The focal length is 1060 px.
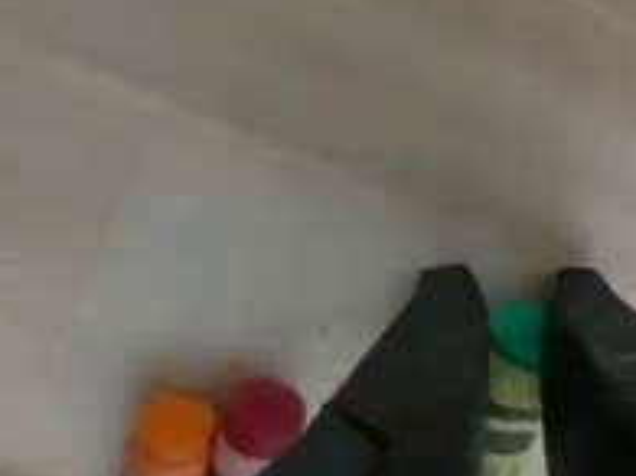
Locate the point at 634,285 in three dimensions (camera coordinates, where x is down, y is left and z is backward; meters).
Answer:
(0.005, -0.032, -0.106)

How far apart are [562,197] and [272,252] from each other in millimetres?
28

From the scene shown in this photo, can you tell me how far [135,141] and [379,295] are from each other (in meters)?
0.028

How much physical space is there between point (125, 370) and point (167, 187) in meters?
0.022

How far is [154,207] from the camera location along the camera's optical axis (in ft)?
0.331

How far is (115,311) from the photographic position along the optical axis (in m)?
0.107

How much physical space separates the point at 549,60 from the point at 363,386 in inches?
1.36

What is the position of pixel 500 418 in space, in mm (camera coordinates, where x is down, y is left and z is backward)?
(19, -19, -112)

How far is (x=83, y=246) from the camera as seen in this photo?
4.07 inches

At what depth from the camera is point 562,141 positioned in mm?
97

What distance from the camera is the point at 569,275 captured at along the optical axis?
103 millimetres

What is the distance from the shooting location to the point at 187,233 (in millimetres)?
102

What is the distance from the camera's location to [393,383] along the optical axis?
79mm

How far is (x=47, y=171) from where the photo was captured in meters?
0.099

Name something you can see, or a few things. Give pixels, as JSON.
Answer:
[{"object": "green crayon", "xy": [513, 353]}]
